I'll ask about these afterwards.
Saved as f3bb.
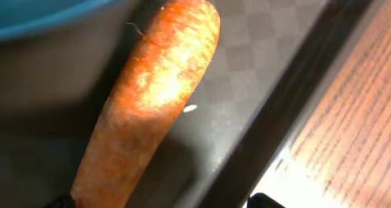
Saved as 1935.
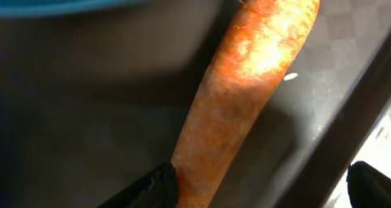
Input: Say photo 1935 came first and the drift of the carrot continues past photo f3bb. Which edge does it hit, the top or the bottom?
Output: The bottom.
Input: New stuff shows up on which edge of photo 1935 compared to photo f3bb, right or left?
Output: Left.
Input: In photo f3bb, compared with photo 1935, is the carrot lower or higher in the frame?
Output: Lower.
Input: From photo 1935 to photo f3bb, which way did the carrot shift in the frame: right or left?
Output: Left.
